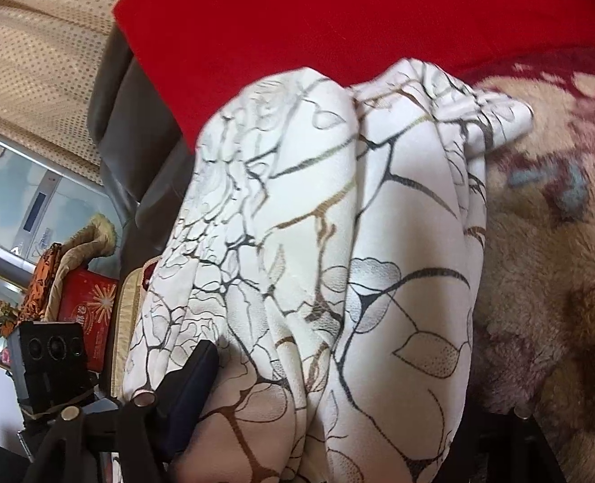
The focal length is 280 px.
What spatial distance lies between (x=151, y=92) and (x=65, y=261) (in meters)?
0.563

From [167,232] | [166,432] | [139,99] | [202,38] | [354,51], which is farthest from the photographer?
[167,232]

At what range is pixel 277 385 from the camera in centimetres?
8.5

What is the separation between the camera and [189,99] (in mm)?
371

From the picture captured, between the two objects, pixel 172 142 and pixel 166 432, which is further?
pixel 172 142

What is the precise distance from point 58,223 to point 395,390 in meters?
1.396

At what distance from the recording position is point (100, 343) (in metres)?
0.650

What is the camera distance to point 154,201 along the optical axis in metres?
0.604

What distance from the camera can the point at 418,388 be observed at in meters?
0.062

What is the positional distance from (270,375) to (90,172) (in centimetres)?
140.8

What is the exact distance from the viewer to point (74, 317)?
23.82 inches

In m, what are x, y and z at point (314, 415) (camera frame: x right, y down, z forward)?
(0.006, 0.057, 0.077)

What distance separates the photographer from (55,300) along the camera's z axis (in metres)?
0.552

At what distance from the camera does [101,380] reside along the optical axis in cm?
61.3

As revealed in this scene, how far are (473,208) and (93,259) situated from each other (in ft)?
3.487

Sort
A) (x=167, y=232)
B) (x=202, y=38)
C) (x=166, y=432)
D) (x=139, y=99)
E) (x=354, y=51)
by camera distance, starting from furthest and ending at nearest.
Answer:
(x=167, y=232), (x=139, y=99), (x=202, y=38), (x=354, y=51), (x=166, y=432)

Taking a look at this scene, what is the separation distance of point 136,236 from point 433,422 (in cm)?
94.9

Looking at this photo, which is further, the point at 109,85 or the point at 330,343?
the point at 109,85

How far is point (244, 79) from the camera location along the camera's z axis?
31.8 cm

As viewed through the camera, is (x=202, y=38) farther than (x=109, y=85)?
No

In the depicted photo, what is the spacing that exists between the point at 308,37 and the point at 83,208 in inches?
49.43

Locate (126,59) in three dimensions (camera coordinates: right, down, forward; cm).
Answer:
(-39.0, -43.9, 44.3)

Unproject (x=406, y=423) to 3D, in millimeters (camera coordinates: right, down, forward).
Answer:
(30, 48, 58)
